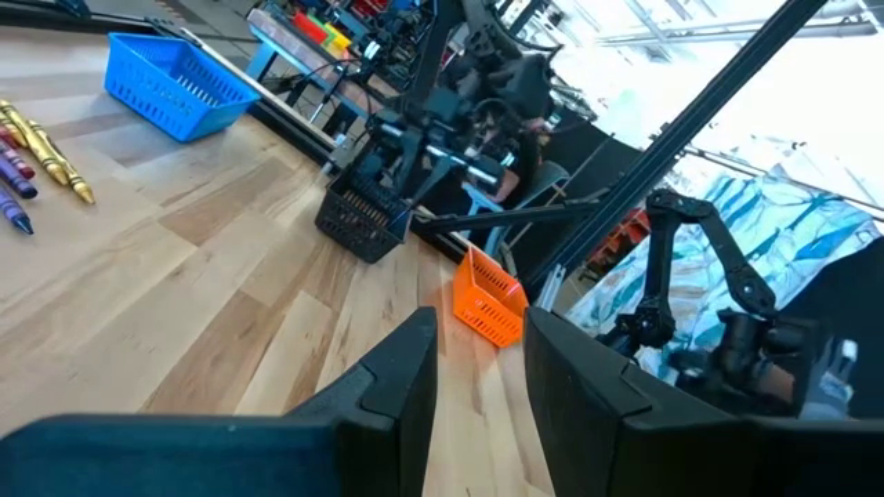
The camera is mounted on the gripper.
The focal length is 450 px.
Operator: The yellow crayon at pixel x=78, y=184 sits toward which compass direction, west or east, if this photo was taken with the camera level and looking north?
Robot: west
Operator: Would pushing the yellow crayon at pixel x=78, y=184 toward the gripper mean moving it leftward in the camera's view?
Robot: no
Operator: Which image half, left or right, should the arm drop a lid in so it is on the other side from the red crayon at pixel x=7, y=152?
Robot: right
